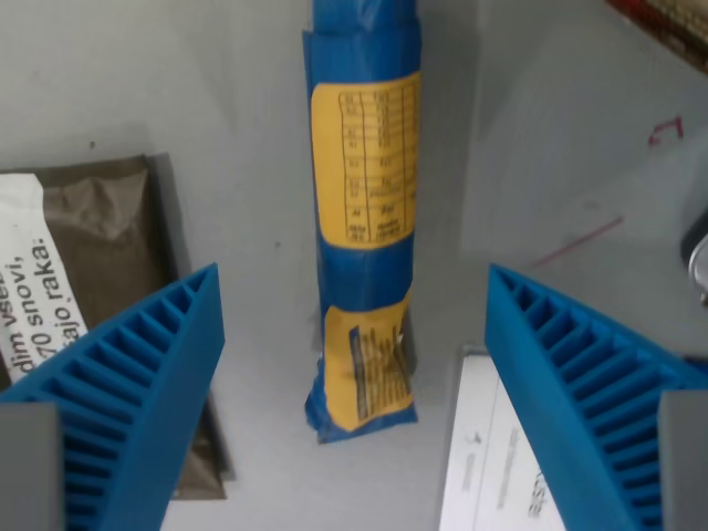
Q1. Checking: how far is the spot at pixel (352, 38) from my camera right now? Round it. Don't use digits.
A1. seven inches

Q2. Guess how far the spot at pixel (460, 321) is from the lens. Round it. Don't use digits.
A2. ten inches

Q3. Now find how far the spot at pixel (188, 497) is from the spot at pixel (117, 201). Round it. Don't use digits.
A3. five inches

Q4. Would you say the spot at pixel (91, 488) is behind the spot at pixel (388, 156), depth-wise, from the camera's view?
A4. no

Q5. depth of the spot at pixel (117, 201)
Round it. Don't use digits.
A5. nine inches

